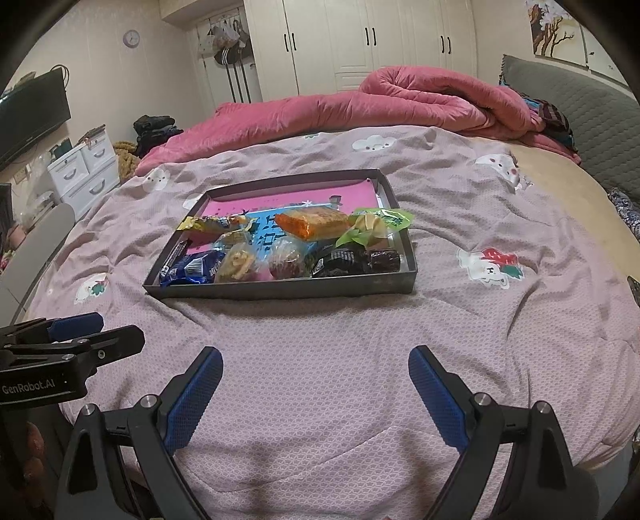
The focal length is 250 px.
The estimated depth of the spot at column 341, row 82 from the camera is 74.6 in.
The estimated depth of the dark shallow tray @ column 280, row 290 from the camera is 8.8 in.
The estimated depth of the green packet @ column 378, row 224 from the camera is 9.1 in.
The estimated depth of the orange packet @ column 314, row 224 from the camera is 8.8 in.
The estimated depth of the blue packet @ column 192, row 268 from the camera is 9.3 in.
The estimated depth of the rumpled pink quilt @ column 360, row 108 from the camera is 24.5 in.
Measured from the camera, the spot at column 227, row 365 is 7.8 in away.
The image puts the spot at column 430, row 146 at a depth of 17.1 in.
